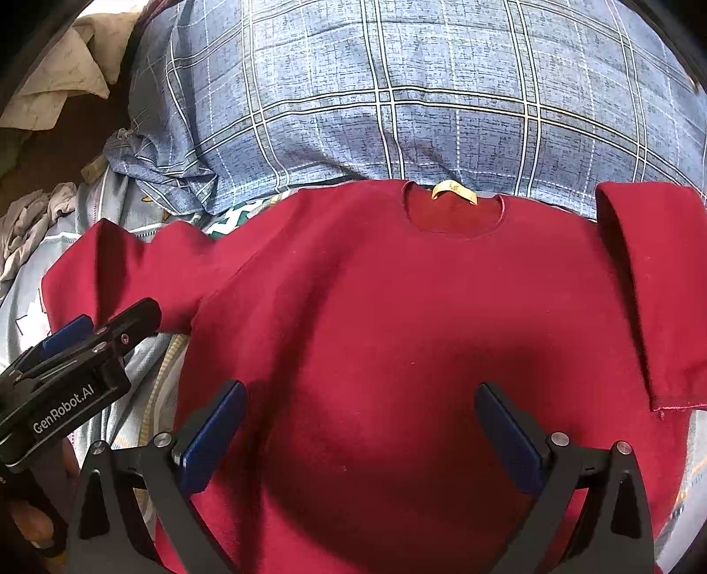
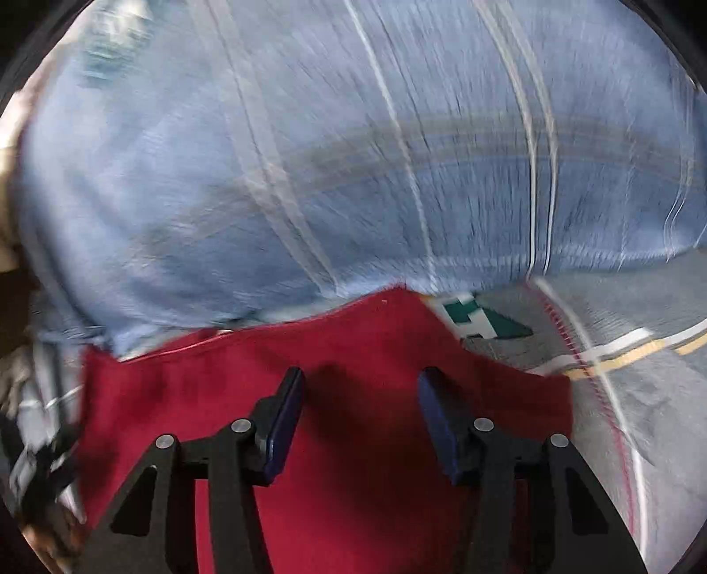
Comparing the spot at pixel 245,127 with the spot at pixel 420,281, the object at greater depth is the spot at pixel 420,281.
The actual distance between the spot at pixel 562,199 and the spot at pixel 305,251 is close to 17 cm.
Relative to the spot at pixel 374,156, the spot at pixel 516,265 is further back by 3 cm.
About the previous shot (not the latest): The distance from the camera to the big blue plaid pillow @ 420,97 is 20 cm.
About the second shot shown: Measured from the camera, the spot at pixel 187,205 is 15 cm away.
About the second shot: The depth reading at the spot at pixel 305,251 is 18 cm.
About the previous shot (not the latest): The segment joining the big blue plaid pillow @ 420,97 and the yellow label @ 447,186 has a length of 9 cm.
